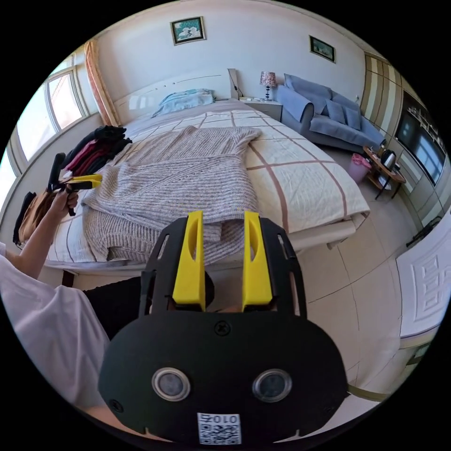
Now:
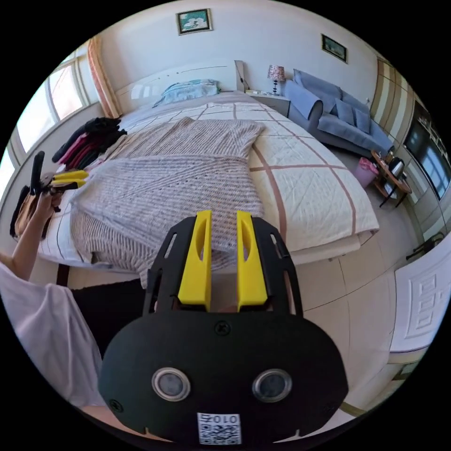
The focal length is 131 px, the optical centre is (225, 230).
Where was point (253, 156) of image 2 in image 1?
[253, 157]
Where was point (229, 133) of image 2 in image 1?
[231, 138]
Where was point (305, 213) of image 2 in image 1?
[301, 198]
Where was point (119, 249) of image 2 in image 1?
[139, 241]
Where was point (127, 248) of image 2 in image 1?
[147, 239]
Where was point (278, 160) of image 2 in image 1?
[275, 159]
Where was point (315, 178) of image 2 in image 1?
[308, 171]
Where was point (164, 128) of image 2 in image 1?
[170, 137]
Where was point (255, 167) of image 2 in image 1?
[257, 165]
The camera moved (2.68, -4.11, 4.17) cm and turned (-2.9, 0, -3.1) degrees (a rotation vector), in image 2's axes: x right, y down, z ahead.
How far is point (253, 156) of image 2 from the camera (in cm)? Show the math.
Match in image 1: (253, 157)
Lens distortion: too large to triangulate
Depth ≈ 28.0 cm
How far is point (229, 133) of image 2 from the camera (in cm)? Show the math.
Match in image 1: (231, 138)
Lens distortion: too large to triangulate
Depth ≈ 34.3 cm
